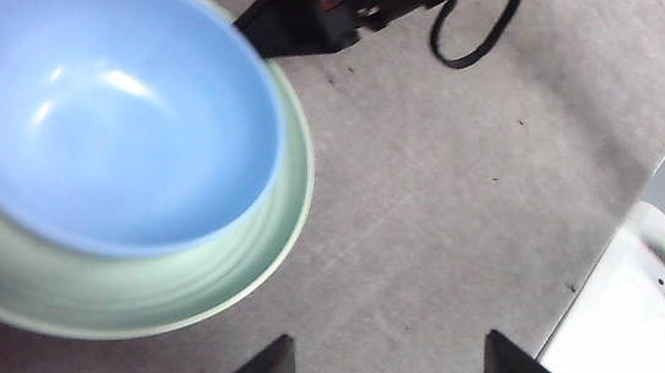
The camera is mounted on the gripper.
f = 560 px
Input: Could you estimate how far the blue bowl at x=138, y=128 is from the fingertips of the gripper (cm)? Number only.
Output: 23.1
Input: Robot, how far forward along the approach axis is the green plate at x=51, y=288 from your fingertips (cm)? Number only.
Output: 11.9
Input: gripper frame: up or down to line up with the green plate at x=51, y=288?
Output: down
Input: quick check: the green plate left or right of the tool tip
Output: left
